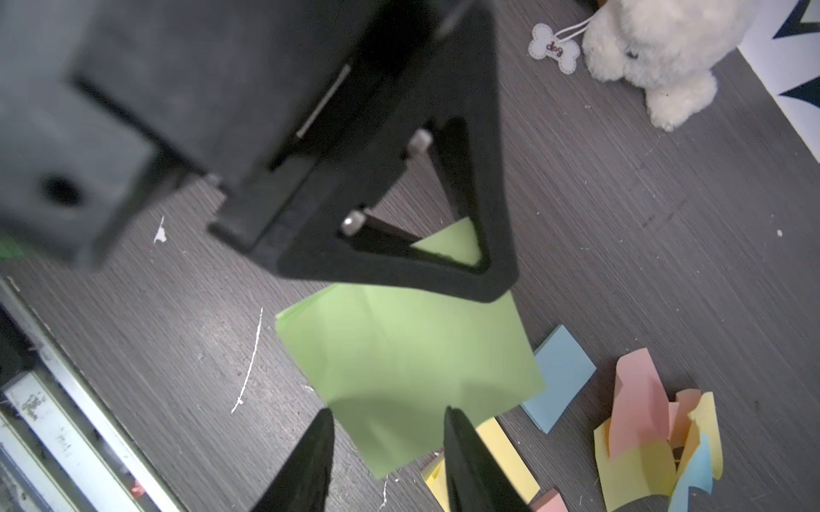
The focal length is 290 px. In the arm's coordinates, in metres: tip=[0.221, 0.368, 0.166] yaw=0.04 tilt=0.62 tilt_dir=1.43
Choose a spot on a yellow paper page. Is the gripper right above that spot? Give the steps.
Yellow paper page: at (639, 475)
Spot straight below the gripper: (394, 414)
Gap right in the image ≈ 0.243 m
Gap up in the image ≈ -0.107 m
Image right, in the arm's axes = (cos(yaw), sin(yaw)) = (cos(0.04), sin(0.04)) = (0.999, 0.040)
Image up, in the arm's axes = (-sin(yaw), cos(yaw)) = (-0.040, 0.999)
Move = gap right × image right + gap up × image up = 0.243 × (0.999, 0.040) + (-0.107) × (-0.040, 0.999) = (0.247, -0.097) m
Goal = tip + move = (0.221, 0.368) + (0.247, -0.097) = (0.468, 0.271) m
Length of the move = √(0.247² + (-0.097)²) = 0.265 m
Lined up (within 0.02 m)? 0.265 ≥ 0.02, so no
